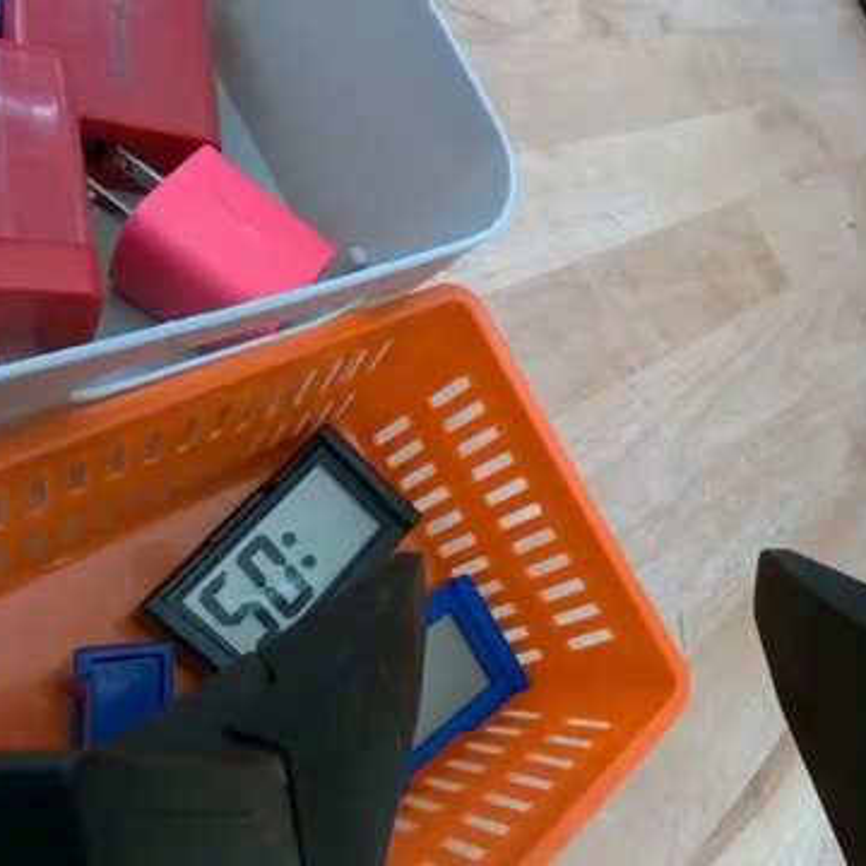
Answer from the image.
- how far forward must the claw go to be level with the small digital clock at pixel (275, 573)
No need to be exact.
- Roughly 7 cm
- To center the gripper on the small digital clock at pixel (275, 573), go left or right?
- Left
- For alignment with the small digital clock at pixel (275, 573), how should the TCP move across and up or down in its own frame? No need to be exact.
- 7 cm to the left, then 4 cm down
